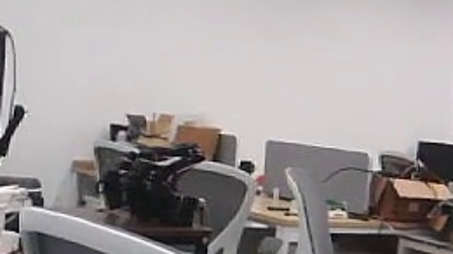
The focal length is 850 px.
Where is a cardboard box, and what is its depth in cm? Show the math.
Location: (406, 202)
Edge pixels: (375, 197), (435, 204)
Span in pixels = √((435 − 375)² + (204 − 197)²) = 60 px
True span ≈ 25.9 cm
Depth = focal length × true span / span in pixels = 850 × 25.9 / 60 = 366.9 cm
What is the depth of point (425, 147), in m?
5.86
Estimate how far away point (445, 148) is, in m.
5.84
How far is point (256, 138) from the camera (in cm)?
532.7
